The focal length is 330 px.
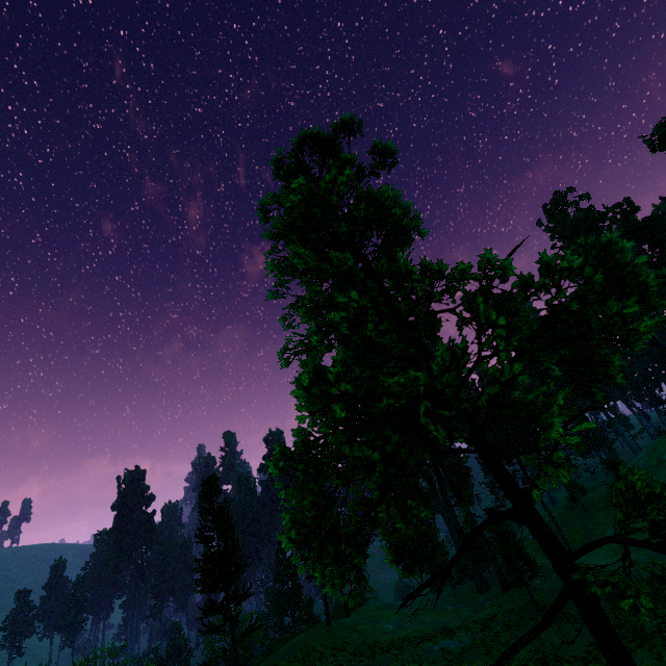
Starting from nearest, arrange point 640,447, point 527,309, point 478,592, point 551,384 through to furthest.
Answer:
1. point 527,309
2. point 551,384
3. point 478,592
4. point 640,447

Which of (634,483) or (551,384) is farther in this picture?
(551,384)

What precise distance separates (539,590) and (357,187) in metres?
38.0

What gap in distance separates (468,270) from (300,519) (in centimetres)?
473

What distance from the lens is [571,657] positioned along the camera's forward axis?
2072 centimetres

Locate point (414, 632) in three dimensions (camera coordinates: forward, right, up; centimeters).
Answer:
(2955, 725, -2655)

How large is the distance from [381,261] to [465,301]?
2.93 m

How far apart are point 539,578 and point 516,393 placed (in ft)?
130

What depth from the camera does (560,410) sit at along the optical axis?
3404mm

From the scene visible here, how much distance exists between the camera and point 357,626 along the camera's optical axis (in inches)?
1248

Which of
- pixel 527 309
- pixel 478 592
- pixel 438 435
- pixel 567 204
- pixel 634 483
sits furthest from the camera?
pixel 567 204

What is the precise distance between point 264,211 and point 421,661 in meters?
33.5

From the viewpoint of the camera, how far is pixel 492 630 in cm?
2617

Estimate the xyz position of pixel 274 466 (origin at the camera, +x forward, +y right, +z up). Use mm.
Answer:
(5473, -966, -2198)

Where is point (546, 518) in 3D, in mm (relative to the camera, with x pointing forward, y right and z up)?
(55094, 35381, -30732)

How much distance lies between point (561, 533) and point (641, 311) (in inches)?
2104

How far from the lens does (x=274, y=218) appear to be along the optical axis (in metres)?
8.64

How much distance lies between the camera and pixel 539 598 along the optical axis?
27.9 meters

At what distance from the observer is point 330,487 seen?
21.3 ft

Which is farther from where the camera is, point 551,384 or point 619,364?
point 551,384

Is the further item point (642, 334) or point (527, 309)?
point (527, 309)

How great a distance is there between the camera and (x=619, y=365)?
18.9ft

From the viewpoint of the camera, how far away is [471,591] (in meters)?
36.4
